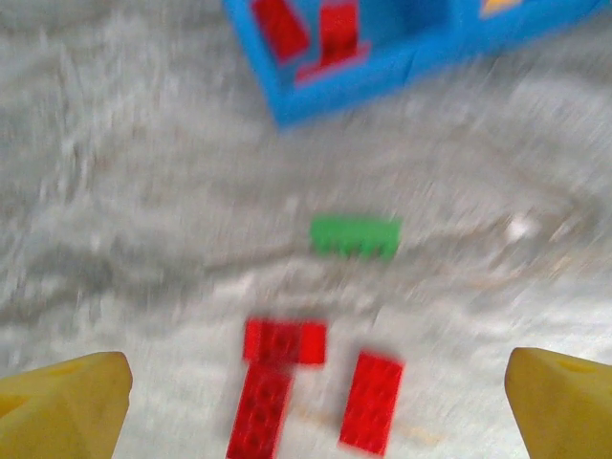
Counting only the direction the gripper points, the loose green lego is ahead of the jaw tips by 17 cm.
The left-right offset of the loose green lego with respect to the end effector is 3 cm right.
